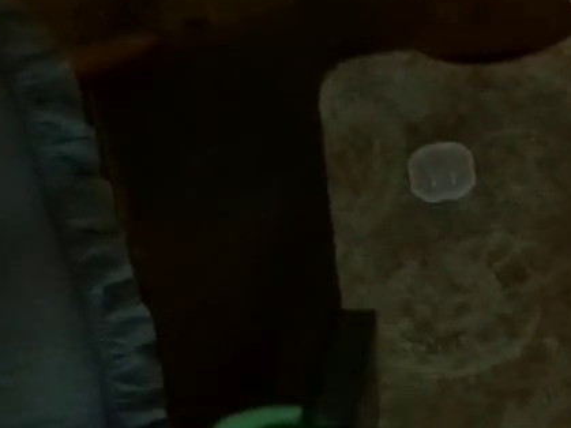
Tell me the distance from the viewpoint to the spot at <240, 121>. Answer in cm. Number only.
121.1

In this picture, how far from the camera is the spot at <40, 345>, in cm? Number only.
78.6

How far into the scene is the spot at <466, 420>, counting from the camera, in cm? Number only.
63.6

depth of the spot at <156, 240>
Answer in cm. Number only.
124.1

